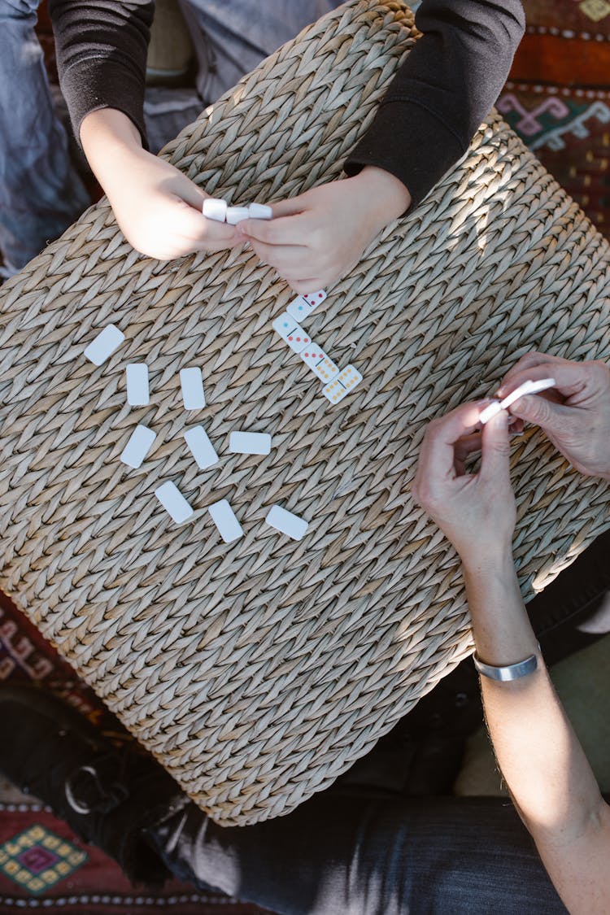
**Question:** how long is the silver bangle bracelet at [508, 668]
(A) 5.8 centimetres (B) 23.4 centimetres (C) 9.2 centimetres (D) 14.7 centimetres
**Answer:** A

**Question:** Guess how far the silver bangle bracelet at [508, 668] is from the lens.
(A) 104.4 centimetres (B) 165.2 centimetres
**Answer:** A

